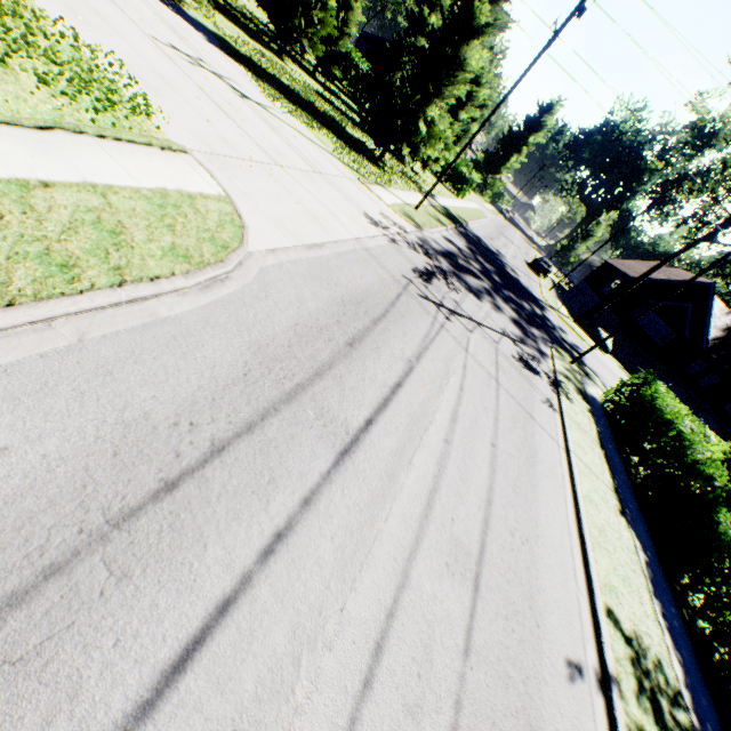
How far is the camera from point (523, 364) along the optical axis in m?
14.2

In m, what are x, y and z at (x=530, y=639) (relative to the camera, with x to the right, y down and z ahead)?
(2.38, 3.95, 5.28)

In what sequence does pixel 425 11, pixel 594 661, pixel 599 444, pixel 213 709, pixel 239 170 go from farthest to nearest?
pixel 425 11 → pixel 599 444 → pixel 239 170 → pixel 594 661 → pixel 213 709

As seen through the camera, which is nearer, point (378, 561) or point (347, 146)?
point (378, 561)

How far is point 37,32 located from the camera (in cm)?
741

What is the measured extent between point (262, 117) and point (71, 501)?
48.3ft

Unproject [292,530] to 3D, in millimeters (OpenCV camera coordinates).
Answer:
(-808, 1840, 4074)

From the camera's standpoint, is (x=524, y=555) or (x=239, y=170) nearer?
(x=524, y=555)

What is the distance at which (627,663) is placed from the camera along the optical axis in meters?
6.16

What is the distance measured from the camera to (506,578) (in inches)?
227

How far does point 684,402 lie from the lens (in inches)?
1578

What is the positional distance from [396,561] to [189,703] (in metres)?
2.60

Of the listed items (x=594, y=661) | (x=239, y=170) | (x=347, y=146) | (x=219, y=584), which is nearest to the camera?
(x=219, y=584)

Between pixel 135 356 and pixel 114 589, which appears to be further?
pixel 135 356

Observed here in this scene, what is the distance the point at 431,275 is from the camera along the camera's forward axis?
14.0m

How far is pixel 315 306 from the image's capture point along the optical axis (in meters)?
7.34

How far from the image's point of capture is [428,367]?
881 centimetres

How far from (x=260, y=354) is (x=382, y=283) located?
18.5 feet

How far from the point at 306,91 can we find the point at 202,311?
937 inches

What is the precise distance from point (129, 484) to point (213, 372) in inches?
68.2

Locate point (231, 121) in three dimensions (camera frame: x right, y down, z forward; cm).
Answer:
(-409, -743, 1114)

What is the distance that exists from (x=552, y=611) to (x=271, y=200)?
1028 cm

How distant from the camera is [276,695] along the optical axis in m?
3.07
